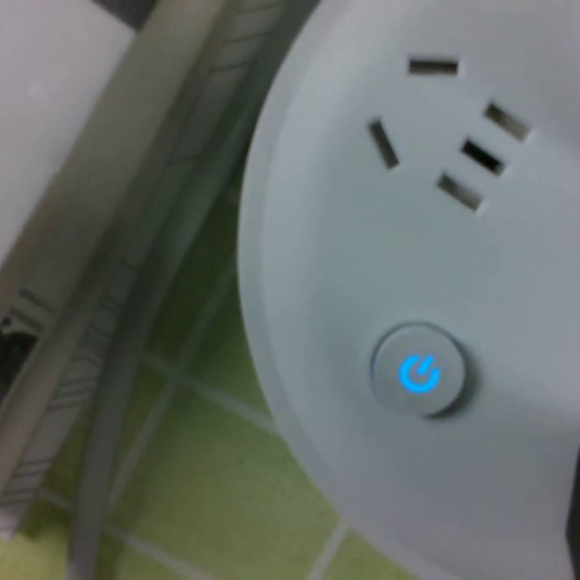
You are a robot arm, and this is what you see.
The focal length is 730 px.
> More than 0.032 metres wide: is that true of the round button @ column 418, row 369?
no
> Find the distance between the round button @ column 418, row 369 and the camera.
~119 millimetres
